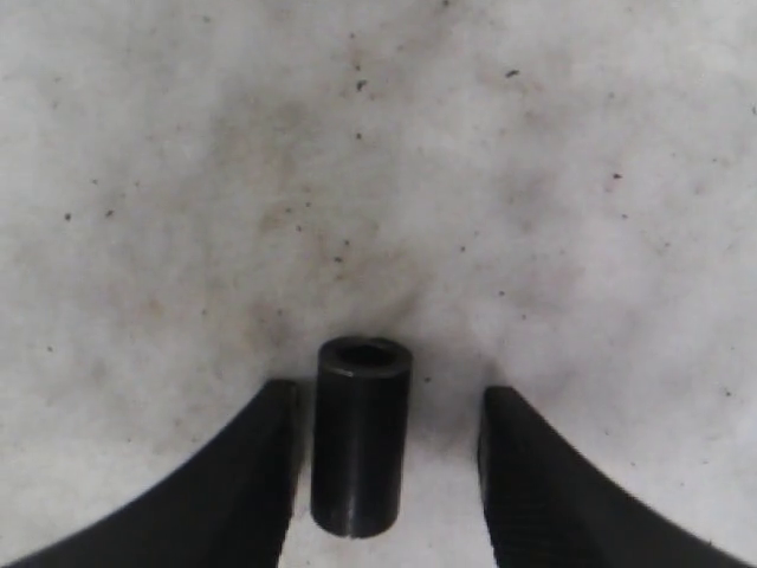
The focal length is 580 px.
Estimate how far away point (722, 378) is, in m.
0.123
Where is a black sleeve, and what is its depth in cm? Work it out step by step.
Position in the image: (357, 441)
Opposite edges: (353, 538), (366, 337)
Apparent size = √((366 - 353)² + (538 - 337)²) = 201 px
True size ≈ 3.5 cm
Distance = focal length · true size / apparent size = 580 · 3.5 / 201 = 10.1 cm
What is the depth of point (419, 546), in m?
0.129
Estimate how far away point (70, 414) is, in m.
0.115
